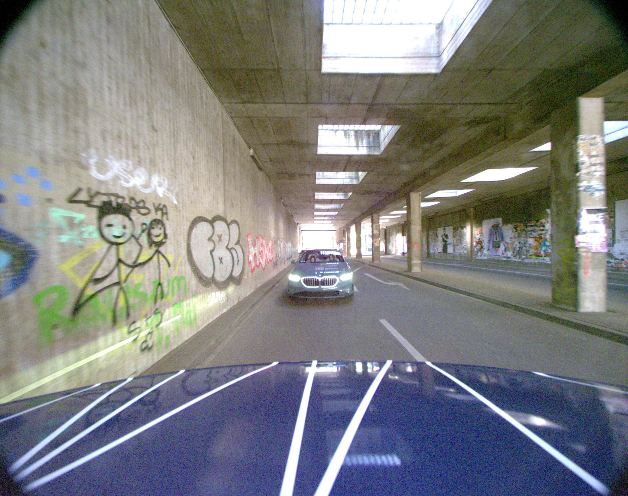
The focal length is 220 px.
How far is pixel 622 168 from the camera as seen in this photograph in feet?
30.6

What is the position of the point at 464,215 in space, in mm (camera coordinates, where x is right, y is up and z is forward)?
(13222, 3096, 19579)

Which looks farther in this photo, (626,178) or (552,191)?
(626,178)

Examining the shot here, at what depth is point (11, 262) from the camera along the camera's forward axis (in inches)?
61.4

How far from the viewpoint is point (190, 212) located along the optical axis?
386 cm

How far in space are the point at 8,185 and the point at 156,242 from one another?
4.83ft

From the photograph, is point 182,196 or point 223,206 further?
point 223,206

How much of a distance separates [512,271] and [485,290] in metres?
8.86

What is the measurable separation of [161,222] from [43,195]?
4.48 ft

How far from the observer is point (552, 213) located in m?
4.54

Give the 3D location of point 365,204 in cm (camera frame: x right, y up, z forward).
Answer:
(387, 350, 1678)

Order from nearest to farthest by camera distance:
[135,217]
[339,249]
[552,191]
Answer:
[135,217], [552,191], [339,249]

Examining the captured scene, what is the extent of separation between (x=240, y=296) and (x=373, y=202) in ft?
41.3

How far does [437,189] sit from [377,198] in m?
3.64

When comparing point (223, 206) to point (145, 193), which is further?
point (223, 206)

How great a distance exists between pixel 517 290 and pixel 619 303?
6.83 ft

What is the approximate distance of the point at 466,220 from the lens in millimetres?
19319

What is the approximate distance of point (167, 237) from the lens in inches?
127

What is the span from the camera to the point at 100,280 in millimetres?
2197

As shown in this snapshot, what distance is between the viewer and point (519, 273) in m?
12.3

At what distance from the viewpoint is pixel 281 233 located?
1507 centimetres

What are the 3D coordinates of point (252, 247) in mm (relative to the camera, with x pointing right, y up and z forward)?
(-2179, 103, 7599)

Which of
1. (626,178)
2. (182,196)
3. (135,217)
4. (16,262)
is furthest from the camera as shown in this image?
(626,178)
